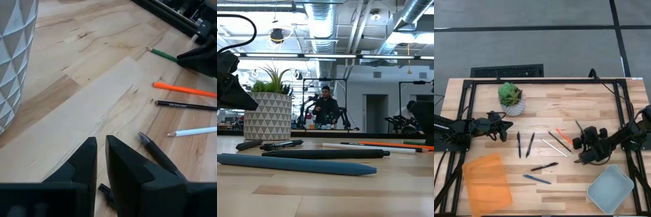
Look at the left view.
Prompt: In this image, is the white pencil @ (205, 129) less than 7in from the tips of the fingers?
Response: No.

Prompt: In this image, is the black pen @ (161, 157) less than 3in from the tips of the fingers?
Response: No.

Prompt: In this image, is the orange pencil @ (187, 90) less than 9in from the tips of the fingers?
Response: No.

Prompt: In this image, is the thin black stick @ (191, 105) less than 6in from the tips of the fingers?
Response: No.

